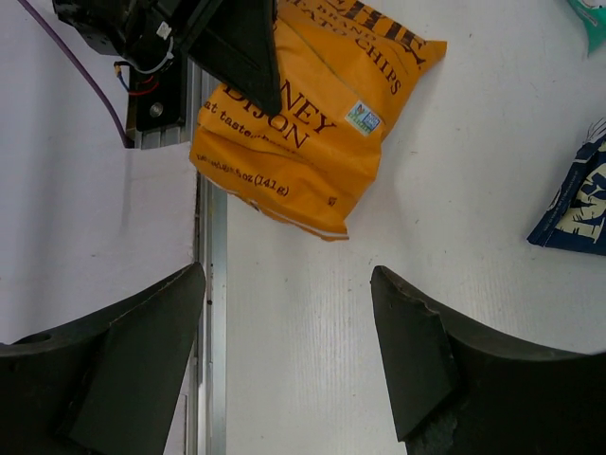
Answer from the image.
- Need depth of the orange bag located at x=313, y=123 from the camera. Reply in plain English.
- I'd estimate 11.1 in.
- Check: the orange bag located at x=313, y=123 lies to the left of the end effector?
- No
